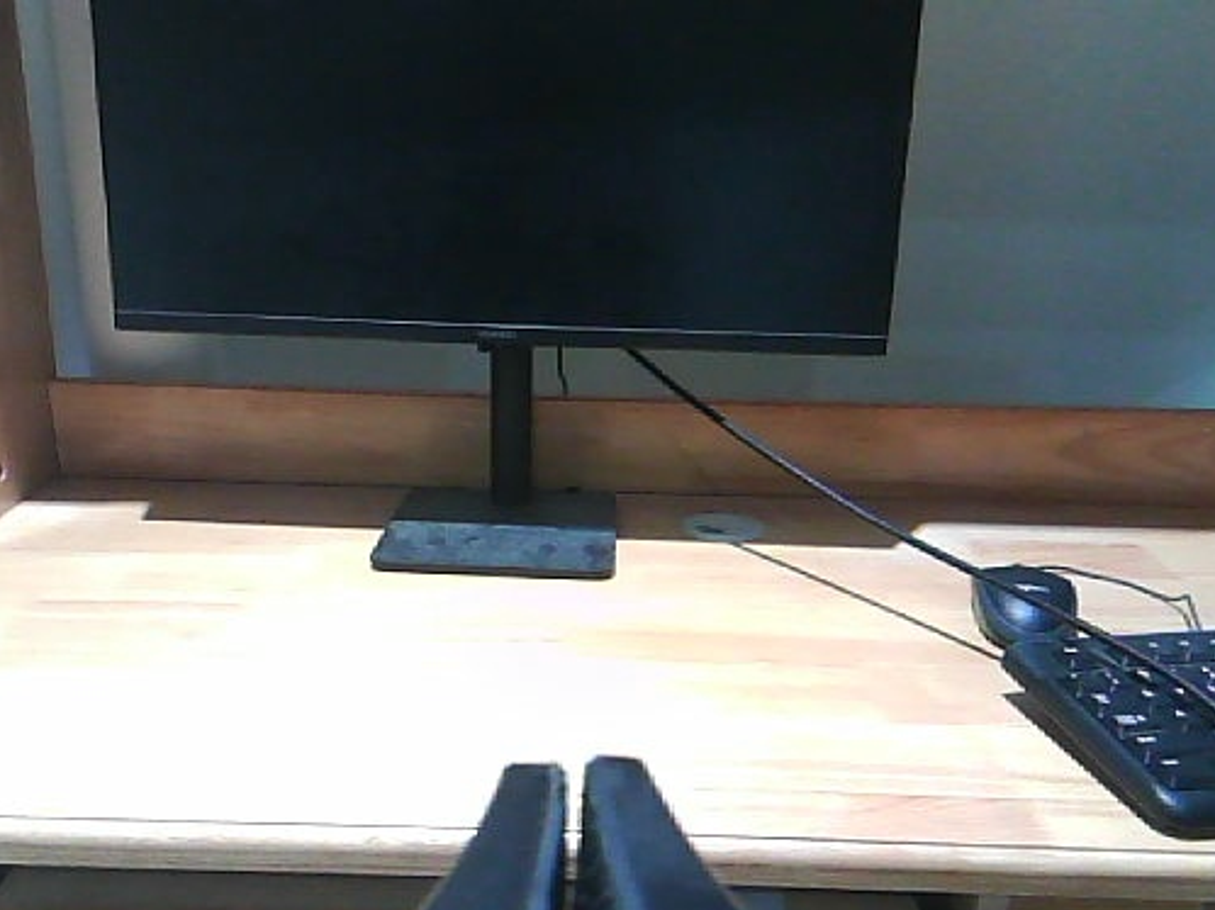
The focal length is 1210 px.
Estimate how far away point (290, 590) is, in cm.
79.3
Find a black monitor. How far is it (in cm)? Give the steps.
Pixel: (505, 176)
Edges: (115, 288), (889, 288)
Size in the image = 889 − 115 = 774 px
True size ≈ 52.5 cm
Distance from the camera = focal length × true size ÷ size in the image = 1210 × 52.5 ÷ 774 = 82.1 cm
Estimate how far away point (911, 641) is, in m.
0.751
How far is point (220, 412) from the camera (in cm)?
99.6
